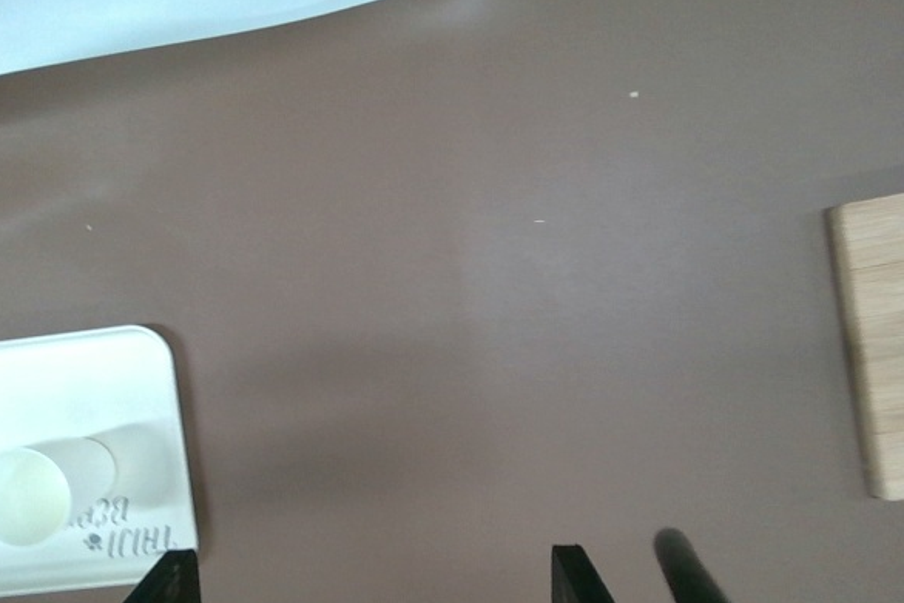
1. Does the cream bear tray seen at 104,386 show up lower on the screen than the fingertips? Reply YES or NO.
NO.
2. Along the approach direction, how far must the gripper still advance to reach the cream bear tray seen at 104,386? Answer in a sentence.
Only counting the approach direction, the cream bear tray seen at 104,386 is forward of the fingertip plane by 35.2cm.
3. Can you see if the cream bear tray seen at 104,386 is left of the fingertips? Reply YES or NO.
YES
